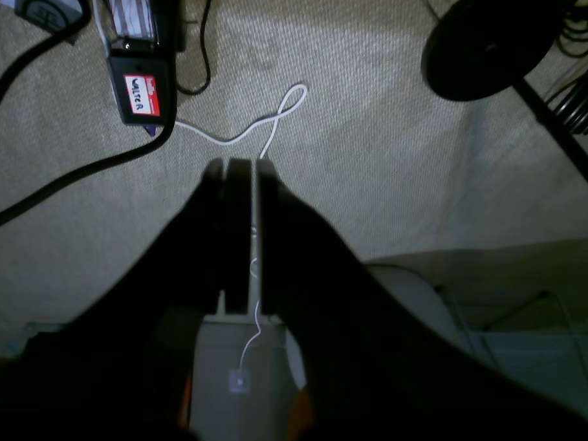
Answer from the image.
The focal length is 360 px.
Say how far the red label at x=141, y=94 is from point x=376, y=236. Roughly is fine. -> around 824 millimeters
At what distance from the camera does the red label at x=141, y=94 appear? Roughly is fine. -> around 628 millimeters
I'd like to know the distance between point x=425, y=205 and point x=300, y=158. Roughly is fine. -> around 428 millimeters
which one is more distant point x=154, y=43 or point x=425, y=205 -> point x=425, y=205
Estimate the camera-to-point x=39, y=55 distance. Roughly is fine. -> around 627 millimeters
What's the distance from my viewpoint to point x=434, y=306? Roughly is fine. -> around 1360 millimeters
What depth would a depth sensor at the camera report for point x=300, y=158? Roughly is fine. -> around 887 millimeters
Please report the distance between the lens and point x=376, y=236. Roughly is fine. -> around 1179 millimeters
